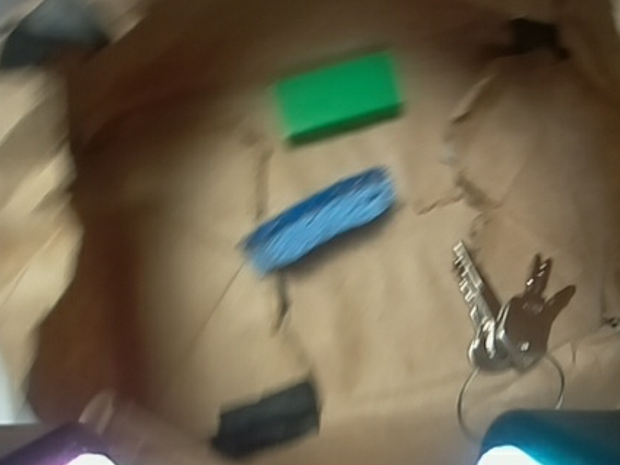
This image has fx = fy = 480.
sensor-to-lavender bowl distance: Not found
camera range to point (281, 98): 24.4 cm
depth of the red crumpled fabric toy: No red crumpled fabric toy in view
